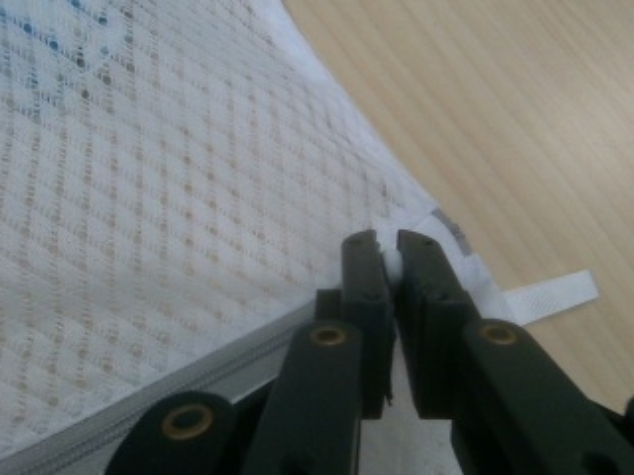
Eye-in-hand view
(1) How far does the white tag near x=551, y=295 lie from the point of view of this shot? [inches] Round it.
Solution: Approximately 5 inches
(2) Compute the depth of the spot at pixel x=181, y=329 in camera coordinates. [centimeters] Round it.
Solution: Approximately 11 centimeters
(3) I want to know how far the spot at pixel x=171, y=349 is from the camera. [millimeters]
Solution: Approximately 103 millimeters
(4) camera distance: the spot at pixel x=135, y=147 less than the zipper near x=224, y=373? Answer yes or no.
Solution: No
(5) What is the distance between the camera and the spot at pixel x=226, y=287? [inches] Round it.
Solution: Approximately 5 inches
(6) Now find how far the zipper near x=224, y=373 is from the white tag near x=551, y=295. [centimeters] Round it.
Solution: Approximately 10 centimeters
